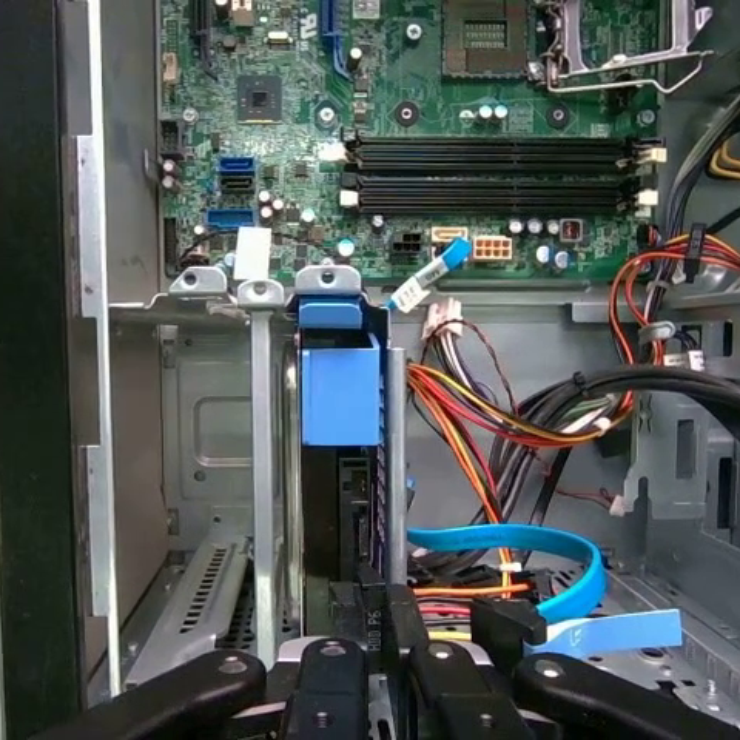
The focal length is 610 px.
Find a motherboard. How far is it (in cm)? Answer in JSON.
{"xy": [370, 130], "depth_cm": 29.7}
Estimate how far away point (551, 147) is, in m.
0.294
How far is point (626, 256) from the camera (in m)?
0.303
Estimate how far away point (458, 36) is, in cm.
29.4
